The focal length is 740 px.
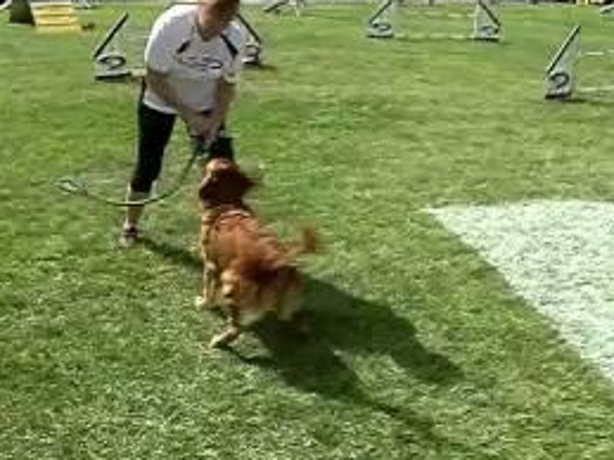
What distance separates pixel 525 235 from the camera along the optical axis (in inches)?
226

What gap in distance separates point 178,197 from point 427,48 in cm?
1263

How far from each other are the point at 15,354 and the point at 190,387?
104cm

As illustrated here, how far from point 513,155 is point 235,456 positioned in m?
5.82

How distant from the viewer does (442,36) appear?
20728mm

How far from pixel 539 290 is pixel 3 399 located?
3.26m

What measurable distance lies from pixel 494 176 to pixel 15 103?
712 centimetres

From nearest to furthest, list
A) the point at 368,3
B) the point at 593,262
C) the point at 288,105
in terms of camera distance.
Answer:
the point at 593,262 → the point at 288,105 → the point at 368,3

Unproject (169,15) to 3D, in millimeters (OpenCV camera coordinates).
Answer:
(-887, -1371, 4614)

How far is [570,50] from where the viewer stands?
11052mm

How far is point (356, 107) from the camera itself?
10539 mm

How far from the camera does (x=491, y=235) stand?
5.74m

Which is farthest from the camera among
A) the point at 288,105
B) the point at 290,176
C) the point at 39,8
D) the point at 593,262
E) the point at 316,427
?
the point at 39,8

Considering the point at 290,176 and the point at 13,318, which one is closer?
the point at 13,318

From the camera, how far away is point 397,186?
7.01 m

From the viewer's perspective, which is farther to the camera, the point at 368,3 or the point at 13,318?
the point at 368,3

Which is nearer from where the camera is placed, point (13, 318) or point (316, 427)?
point (316, 427)

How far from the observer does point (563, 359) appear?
4.06 meters

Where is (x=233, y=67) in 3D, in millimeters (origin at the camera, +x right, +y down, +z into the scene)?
(-498, -1076, 4825)

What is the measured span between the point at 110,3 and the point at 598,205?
32.7 metres

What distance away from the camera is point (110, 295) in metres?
4.64

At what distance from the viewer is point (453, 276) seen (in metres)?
5.03

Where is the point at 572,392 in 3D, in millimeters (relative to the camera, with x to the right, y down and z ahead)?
(1286, 794, 3768)
